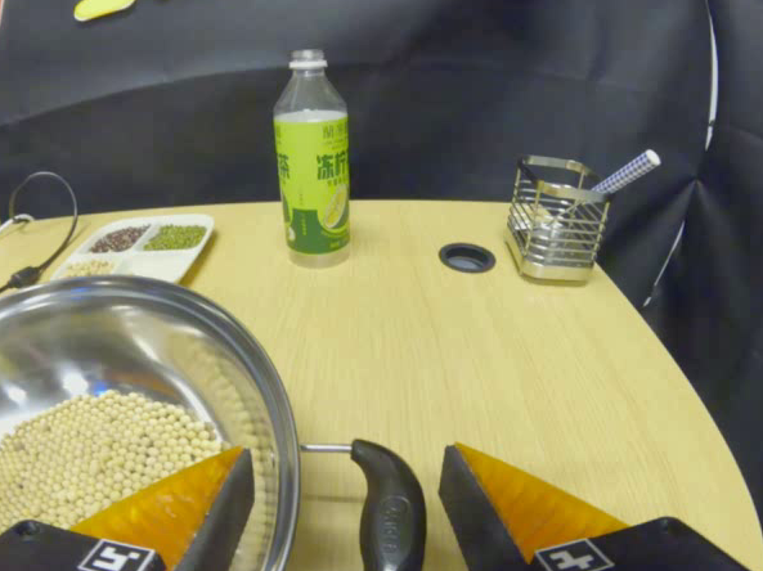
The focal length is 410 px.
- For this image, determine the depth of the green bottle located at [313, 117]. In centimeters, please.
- 30.5 centimeters.
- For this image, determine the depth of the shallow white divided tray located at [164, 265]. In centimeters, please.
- 37.3 centimeters.
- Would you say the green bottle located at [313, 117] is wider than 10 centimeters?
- No.
